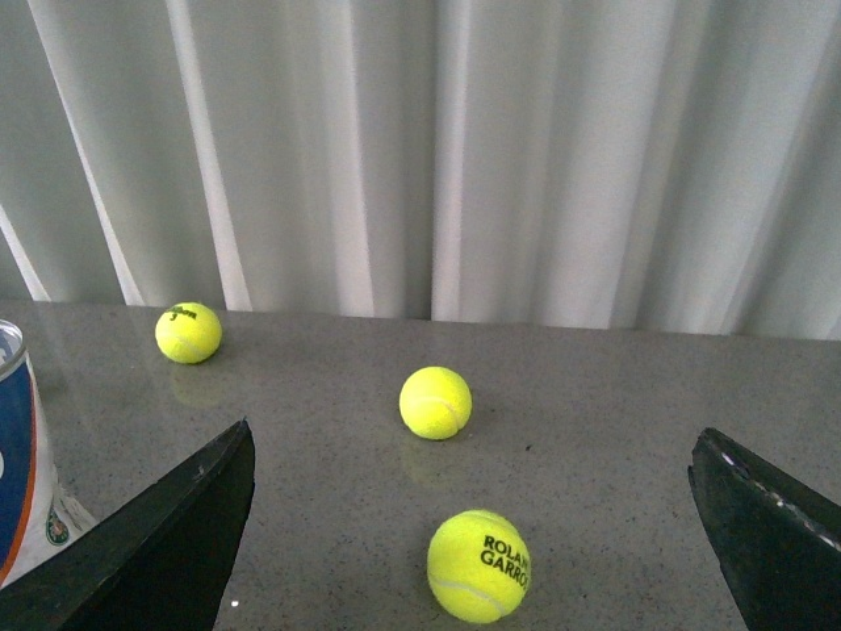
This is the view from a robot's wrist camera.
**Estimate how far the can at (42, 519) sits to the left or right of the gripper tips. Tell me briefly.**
Maybe 179 millimetres to the left.

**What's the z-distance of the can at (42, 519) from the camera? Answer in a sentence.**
I'd say 234 millimetres.

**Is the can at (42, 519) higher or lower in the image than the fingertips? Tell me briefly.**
The can at (42, 519) is lower in the image.

